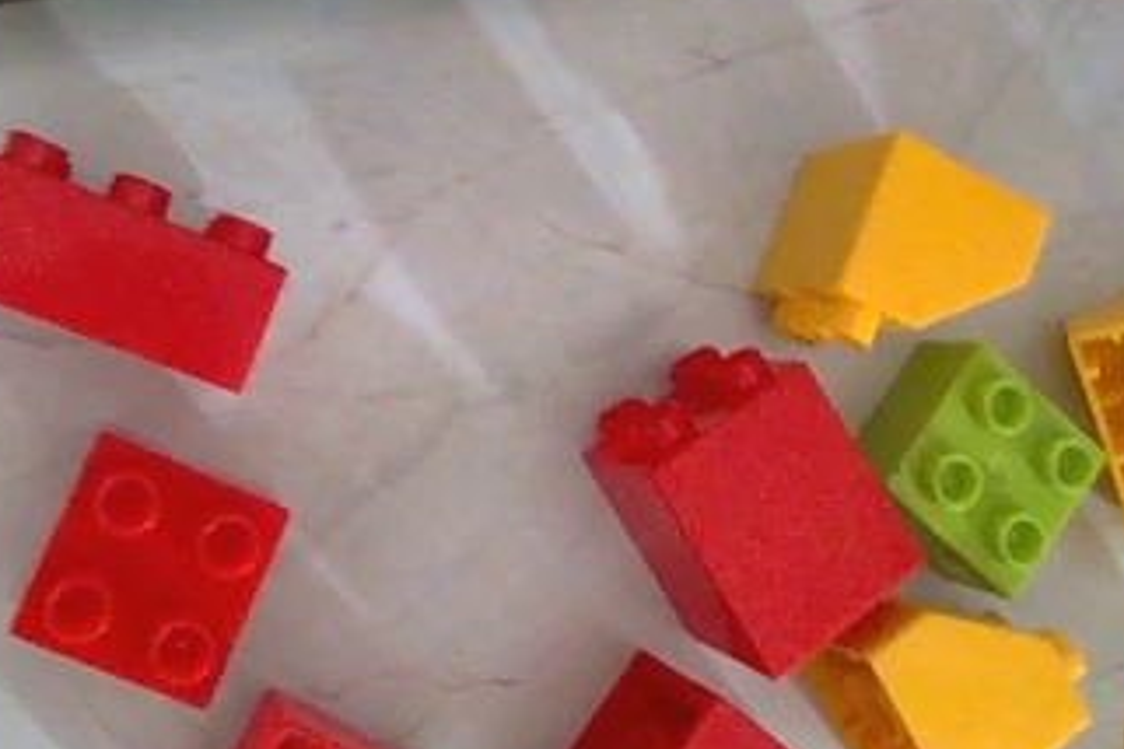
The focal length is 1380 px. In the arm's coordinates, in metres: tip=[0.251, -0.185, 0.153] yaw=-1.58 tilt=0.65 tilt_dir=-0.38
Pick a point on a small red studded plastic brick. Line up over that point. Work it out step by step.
Small red studded plastic brick: at (159, 554)
Where the gripper would land: (235, 529)
Offset right in the picture ≈ -0.010 m
Offset up in the picture ≈ -0.003 m
Picture right, in the arm's axes = (cos(yaw), sin(yaw)) = (cos(-1.58), sin(-1.58)) = (-0.009, -1.000)
Picture up, in the arm's axes = (-sin(yaw), cos(yaw)) = (1.000, -0.009)
Move = offset right · picture right + offset up · picture up = -0.010 · (-0.009, -1.000) + (-0.003) · (1.000, -0.009) = (-0.003, 0.010) m
New position = tip + move = (0.251, -0.185) + (-0.003, 0.010) = (0.248, -0.175) m
Length of the move = √((-0.003)² + 0.010²) = 0.010 m
Lined up already (within 0.02 m)? 0.010 < 0.02, so yes
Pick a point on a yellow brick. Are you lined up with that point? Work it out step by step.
Yellow brick: at (898, 239)
Where the gripper would land: (235, 529)
Offset right in the picture ≈ 0.105 m
Offset up in the picture ≈ 0.043 m
Picture right, in the arm's axes = (cos(yaw), sin(yaw)) = (cos(-1.58), sin(-1.58)) = (-0.009, -1.000)
Picture up, in the arm's axes = (-sin(yaw), cos(yaw)) = (1.000, -0.009)
Move = offset right · picture right + offset up · picture up = 0.105 · (-0.009, -1.000) + 0.043 · (1.000, -0.009) = (0.042, -0.105) m
New position = tip + move = (0.251, -0.185) + (0.042, -0.105) = (0.293, -0.290) m
Length of the move = √(0.042² + (-0.105)²) = 0.113 m
Lined up (within 0.02 m)? 0.113 ≥ 0.02, so no
